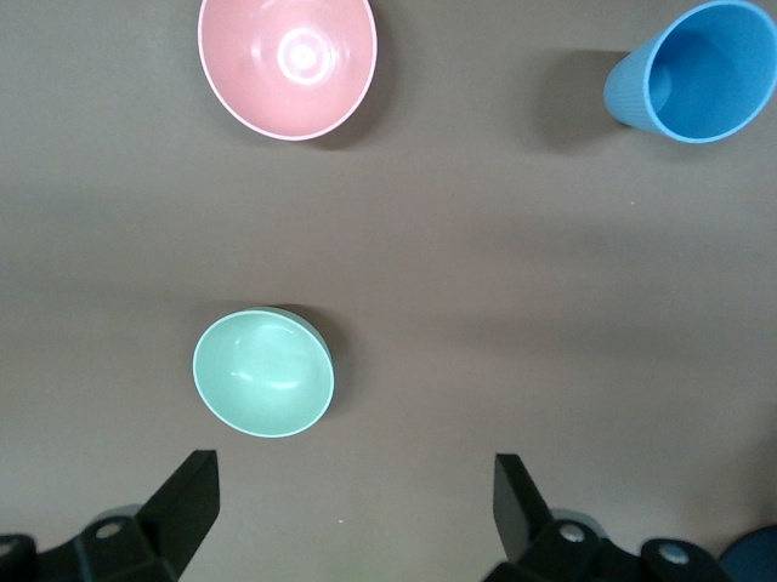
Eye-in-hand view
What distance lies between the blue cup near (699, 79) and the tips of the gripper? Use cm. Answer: 38.4 centimetres.
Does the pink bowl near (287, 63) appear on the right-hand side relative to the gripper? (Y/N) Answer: N.
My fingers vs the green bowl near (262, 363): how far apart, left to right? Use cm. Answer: 12.1 centimetres left.
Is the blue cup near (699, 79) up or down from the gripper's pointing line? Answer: Up.
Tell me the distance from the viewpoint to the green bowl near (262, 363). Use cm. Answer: 49.1 centimetres.
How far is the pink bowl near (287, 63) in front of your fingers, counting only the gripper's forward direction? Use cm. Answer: 25.8 centimetres.
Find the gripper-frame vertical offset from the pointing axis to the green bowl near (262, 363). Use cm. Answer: 5.1 centimetres down.
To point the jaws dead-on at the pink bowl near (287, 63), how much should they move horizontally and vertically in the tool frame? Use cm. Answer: 7.5 centimetres left; 22.5 centimetres up.
